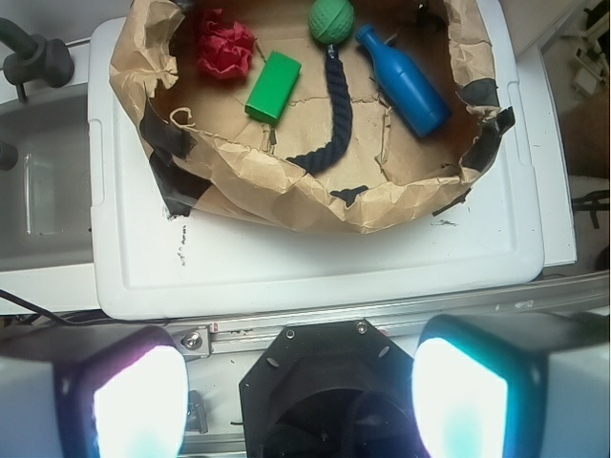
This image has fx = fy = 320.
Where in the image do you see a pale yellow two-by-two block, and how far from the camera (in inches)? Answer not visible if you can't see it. not visible
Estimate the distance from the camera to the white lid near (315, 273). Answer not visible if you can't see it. around 11.5 inches
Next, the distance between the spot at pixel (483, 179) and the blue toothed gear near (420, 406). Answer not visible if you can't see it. not visible
